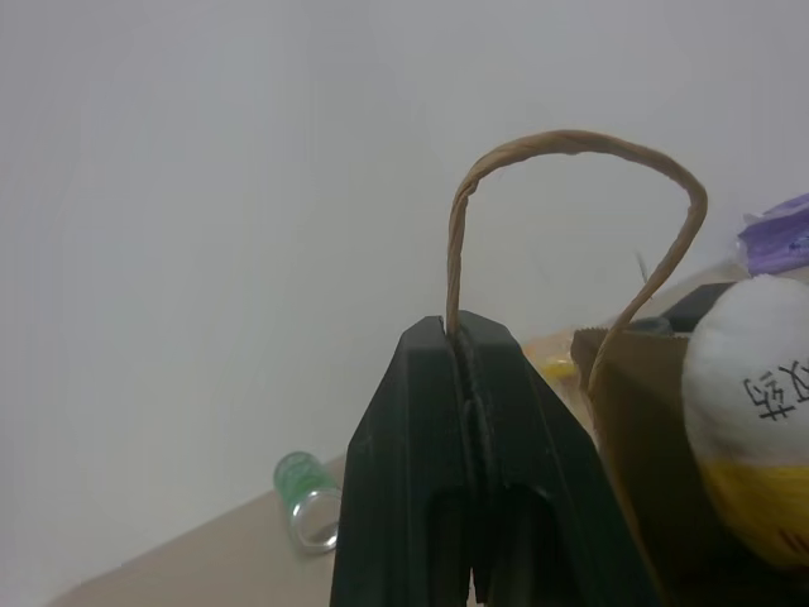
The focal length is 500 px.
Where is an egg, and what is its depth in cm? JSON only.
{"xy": [746, 367], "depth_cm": 14.7}
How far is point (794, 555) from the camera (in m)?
0.156
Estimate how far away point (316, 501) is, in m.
0.433
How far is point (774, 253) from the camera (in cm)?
57.2
